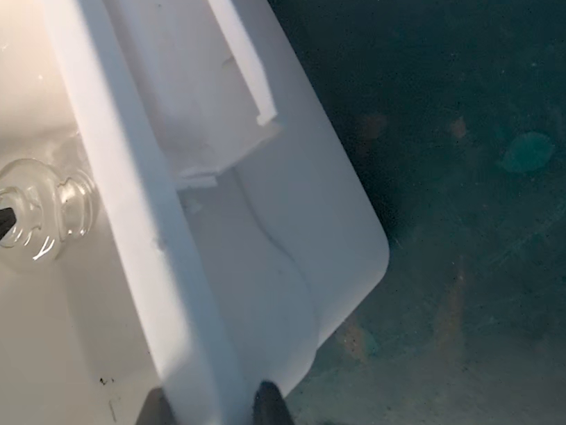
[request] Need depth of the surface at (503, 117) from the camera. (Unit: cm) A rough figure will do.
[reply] The surface at (503, 117) sits about 23 centimetres away.
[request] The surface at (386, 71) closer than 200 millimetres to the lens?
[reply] No.
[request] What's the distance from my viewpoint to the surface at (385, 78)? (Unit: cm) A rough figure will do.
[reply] Somewhere near 25 centimetres.
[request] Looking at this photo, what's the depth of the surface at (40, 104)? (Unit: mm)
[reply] Looks like 295 millimetres.
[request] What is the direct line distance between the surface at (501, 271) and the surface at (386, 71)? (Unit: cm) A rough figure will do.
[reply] About 10 centimetres apart.
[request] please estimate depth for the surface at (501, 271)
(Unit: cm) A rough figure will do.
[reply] 24 centimetres or so.
